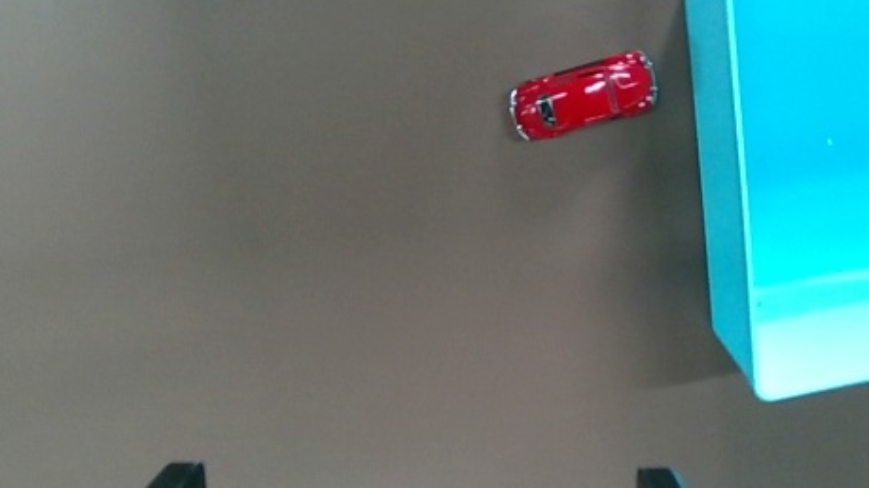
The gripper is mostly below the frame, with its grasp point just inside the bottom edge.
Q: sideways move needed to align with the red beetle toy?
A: right 11.6 centimeters
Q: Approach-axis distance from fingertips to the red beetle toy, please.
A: ~39.6 centimeters
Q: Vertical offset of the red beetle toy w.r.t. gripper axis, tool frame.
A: up 11.2 centimeters
